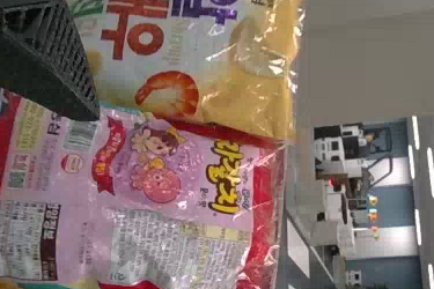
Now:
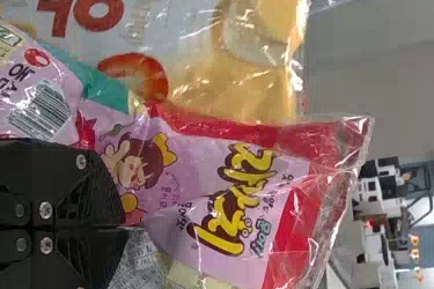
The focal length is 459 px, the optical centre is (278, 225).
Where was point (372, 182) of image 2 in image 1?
[335, 141]
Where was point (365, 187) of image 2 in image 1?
[328, 147]
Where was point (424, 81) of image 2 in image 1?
[389, 54]
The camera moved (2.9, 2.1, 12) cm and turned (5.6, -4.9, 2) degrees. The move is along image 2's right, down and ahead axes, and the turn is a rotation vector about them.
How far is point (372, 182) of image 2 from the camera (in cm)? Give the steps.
Same point in image 1: (335, 141)
Lens distortion: small
With the camera's turn undone = (335, 141) rotated by (-5.6, 4.9, -2) degrees = (372, 183)
Shift in y = 183 - 182 = 1 px, too small to triangulate
Depth ≈ 758.9 cm
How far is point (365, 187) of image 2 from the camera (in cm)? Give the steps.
Same point in image 1: (328, 147)
Lens distortion: small
With the camera's turn undone = (328, 147) rotated by (-5.6, 4.9, -2) degrees = (365, 189)
Shift in y = 189 - 187 = 2 px, too small to triangulate
Depth ≈ 755.0 cm
